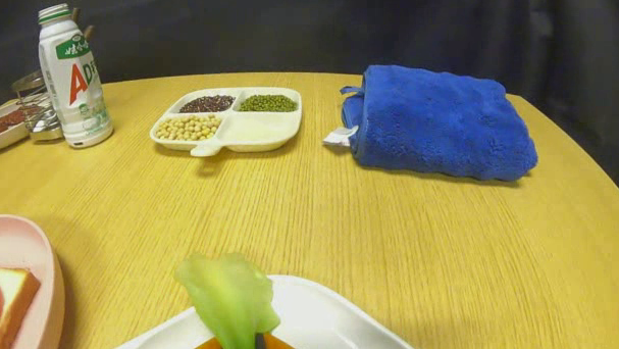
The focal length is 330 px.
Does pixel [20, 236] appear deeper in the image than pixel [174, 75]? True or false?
false
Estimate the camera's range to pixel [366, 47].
65.5cm
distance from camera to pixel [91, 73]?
33.9cm
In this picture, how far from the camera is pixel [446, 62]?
66.7cm
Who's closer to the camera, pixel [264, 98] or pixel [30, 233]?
pixel [30, 233]
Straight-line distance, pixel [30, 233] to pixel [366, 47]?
67.9cm
